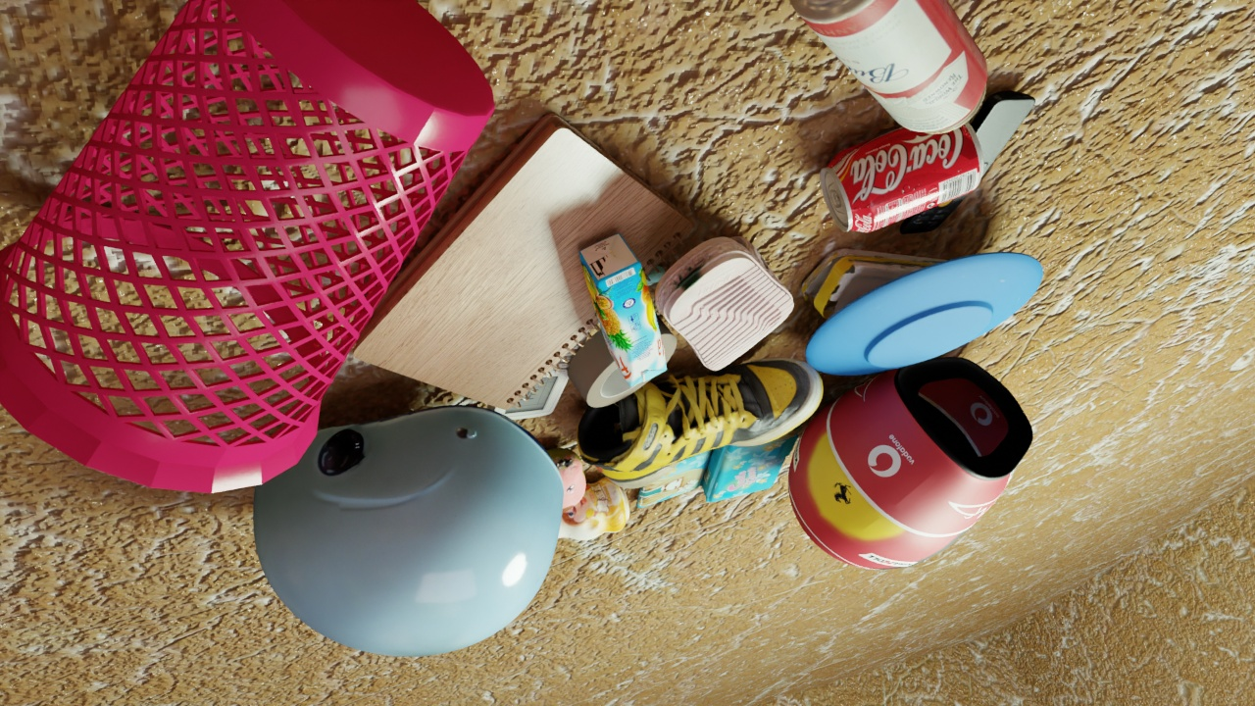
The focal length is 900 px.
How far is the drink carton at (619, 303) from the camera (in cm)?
65.8
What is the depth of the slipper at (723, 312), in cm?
71.8
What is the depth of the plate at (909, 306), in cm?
84.0
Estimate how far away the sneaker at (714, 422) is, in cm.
85.1
